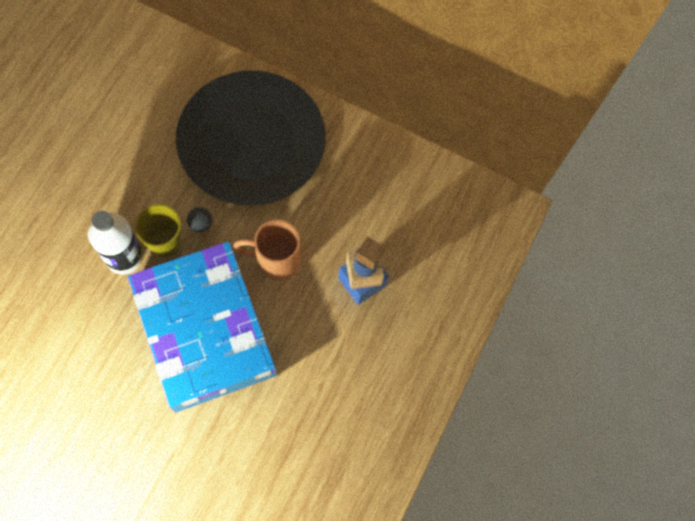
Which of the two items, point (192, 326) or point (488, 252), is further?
point (488, 252)

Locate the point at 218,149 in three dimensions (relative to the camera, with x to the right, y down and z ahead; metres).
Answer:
(-0.226, -0.195, 1.514)

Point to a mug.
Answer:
[274, 248]

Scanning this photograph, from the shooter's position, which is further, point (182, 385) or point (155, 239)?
point (155, 239)

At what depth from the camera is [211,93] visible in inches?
60.41

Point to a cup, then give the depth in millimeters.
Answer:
[159, 229], 1456 millimeters

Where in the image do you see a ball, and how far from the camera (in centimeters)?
(199, 219), 143.2 centimeters

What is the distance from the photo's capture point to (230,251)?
1.393 metres

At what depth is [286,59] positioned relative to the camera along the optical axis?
6.849ft

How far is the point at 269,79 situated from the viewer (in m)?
1.547

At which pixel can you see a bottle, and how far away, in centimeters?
(115,242), 132.2 centimeters

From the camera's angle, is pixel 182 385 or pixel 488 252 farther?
pixel 488 252

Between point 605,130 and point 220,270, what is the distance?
1.634 metres

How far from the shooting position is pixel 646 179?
101.37 inches

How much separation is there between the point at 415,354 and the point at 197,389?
35.8cm

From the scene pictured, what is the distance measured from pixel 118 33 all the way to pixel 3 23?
0.210 metres

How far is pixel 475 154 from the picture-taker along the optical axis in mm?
2057

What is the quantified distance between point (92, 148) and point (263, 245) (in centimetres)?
35.4

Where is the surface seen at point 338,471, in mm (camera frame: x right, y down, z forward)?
(-14, 331, 1354)

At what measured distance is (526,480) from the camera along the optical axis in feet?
7.488

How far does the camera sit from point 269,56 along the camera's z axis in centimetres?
211.7
